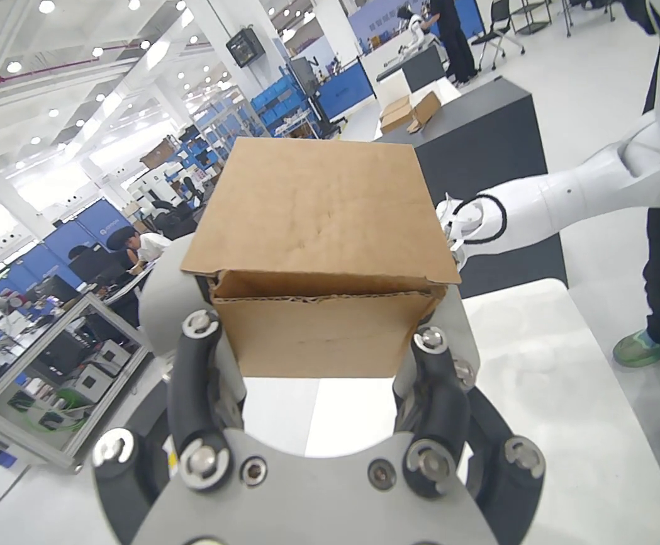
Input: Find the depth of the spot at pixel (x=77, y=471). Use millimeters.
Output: 2160 mm
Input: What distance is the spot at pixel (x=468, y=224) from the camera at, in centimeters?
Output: 47.1 cm
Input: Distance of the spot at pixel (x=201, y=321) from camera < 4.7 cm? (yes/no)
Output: No
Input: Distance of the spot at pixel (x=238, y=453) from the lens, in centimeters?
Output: 6.2 cm
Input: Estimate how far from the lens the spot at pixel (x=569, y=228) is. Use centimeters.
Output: 161.7 cm
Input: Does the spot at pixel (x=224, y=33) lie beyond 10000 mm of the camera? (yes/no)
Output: No
